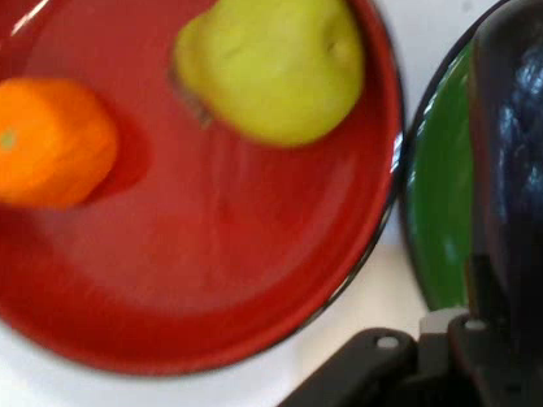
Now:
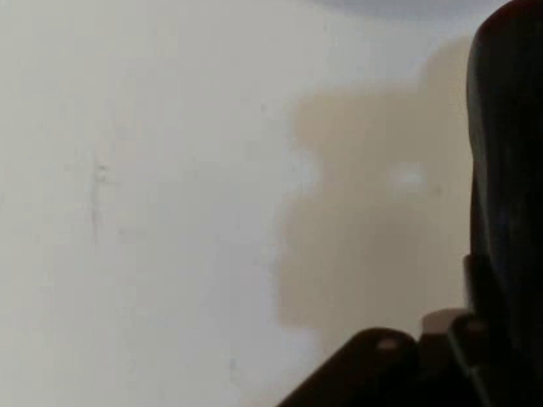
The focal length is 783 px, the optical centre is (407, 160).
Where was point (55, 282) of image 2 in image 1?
out of view
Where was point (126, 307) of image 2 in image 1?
out of view
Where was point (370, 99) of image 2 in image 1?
out of view
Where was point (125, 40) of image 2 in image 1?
out of view
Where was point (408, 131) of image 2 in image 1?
out of view
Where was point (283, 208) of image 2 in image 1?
out of view
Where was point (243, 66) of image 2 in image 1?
out of view
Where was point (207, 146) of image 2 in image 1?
out of view
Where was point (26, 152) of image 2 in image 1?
out of view
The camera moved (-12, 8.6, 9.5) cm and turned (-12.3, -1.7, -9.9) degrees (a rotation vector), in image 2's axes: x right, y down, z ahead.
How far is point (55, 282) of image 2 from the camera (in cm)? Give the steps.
Same point in image 1: out of view, so can't triangulate
Depth by eye ≈ 35.0 cm
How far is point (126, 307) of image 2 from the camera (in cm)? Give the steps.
Same point in image 1: out of view, so can't triangulate
Depth by eye ≈ 34.5 cm
